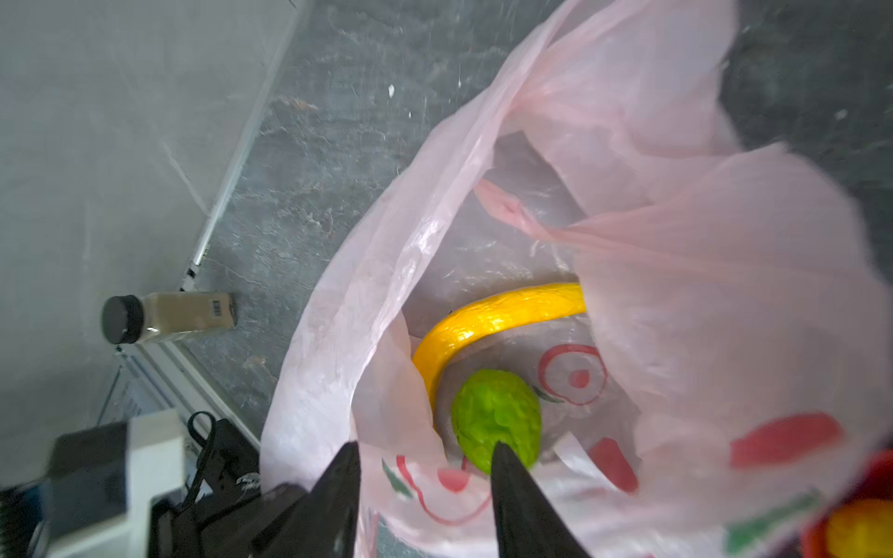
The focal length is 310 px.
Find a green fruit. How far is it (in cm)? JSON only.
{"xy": [497, 415], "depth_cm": 21.5}
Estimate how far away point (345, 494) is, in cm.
8.4
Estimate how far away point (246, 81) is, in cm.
42.5
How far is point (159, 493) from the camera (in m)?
0.149
